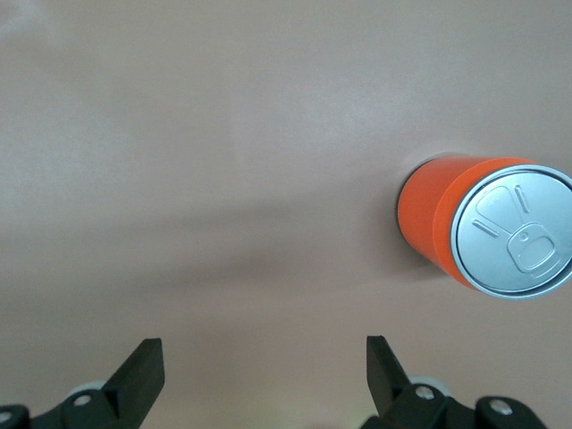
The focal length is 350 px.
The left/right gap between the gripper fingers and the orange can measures 0.249 m right.
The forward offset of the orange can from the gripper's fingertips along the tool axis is 0.245 m.
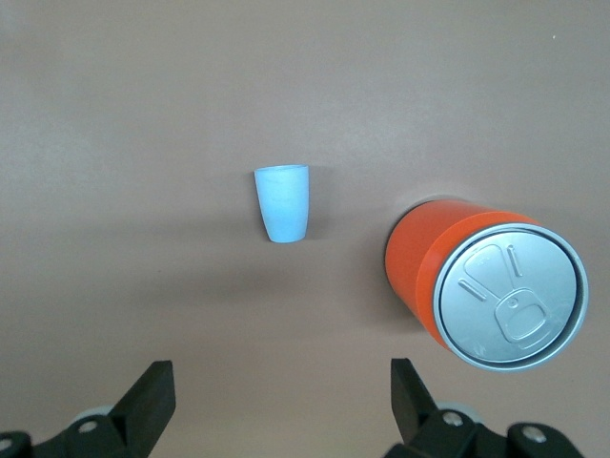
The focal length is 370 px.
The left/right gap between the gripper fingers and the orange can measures 0.207 m right.
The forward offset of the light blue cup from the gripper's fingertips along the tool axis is 0.346 m.
